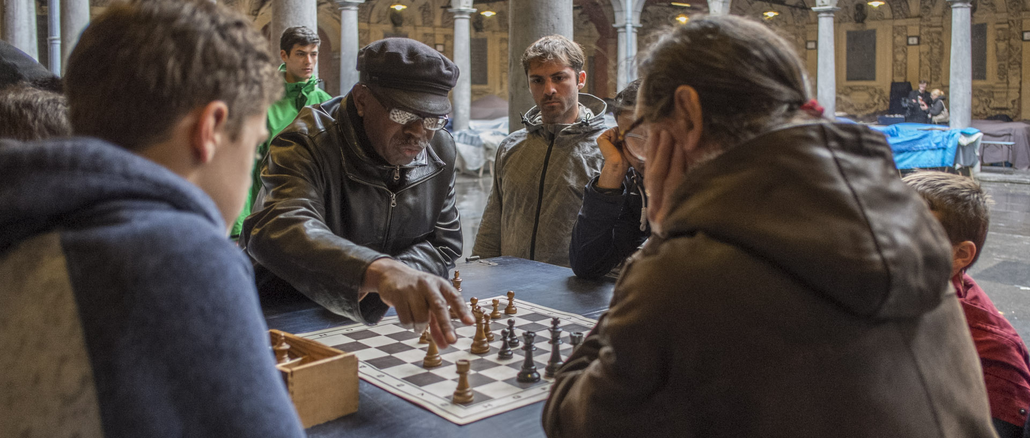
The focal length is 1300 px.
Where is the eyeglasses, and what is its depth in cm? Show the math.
Position in the image: (413, 117)
Edge pixels: (389, 113), (445, 125)
Size in the image = √((445 - 389)² + (125 - 113)²) = 57 px
Real size ≈ 12.7 cm
Distance from the camera = focal length × real size / size in the image = 1300 × 12.7 / 57 = 289.6 cm
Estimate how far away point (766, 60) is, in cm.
190.7
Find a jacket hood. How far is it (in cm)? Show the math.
Position in the image: (823, 217)
Edge pixels: (691, 170), (949, 268)
Size in the image = √((949 - 691)² + (268 - 170)²) = 276 px
Real size ≈ 38.8 cm
Distance from the camera = focal length × real size / size in the image = 1300 × 38.8 / 276 = 182.8 cm
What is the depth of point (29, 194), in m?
1.605
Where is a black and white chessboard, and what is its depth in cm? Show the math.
Position in the image: (439, 383)
Edge pixels: (301, 335), (566, 358)
Size in the image = √((566 - 301)² + (358 - 335)²) = 266 px
Real size ≈ 50.8 cm
Distance from the camera = focal length × real size / size in the image = 1300 × 50.8 / 266 = 248.3 cm
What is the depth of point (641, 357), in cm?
185.3
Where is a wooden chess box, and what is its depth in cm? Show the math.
Position in the image: (318, 379)
Edge pixels: (278, 330), (342, 415)
Size in the image = √((342 - 278)² + (415 - 330)²) = 106 px
Real size ≈ 18.1 cm
Distance from the camera = focal length × real size / size in the image = 1300 × 18.1 / 106 = 222.0 cm
